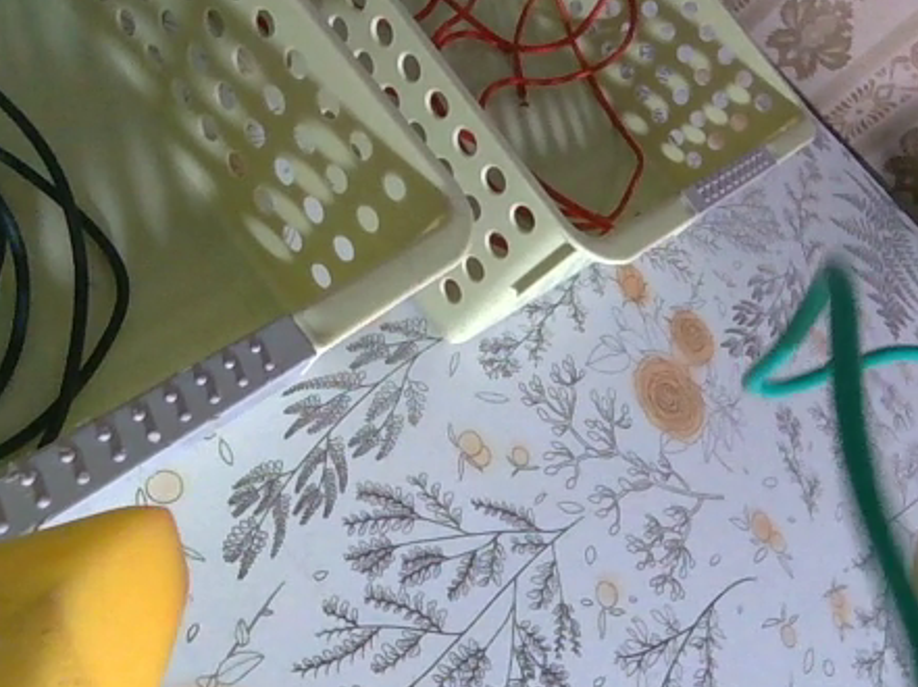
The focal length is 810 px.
Which side edge of the frame is the basket near [265, 192] closest to: left or right?
=> Left.
To centre the grey strip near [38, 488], which direction would be productive to pan, left or right?
=> Left.
If someone wants the gripper to touch the grey strip, which way, left or right, should they move it in the camera's view?
=> Left.
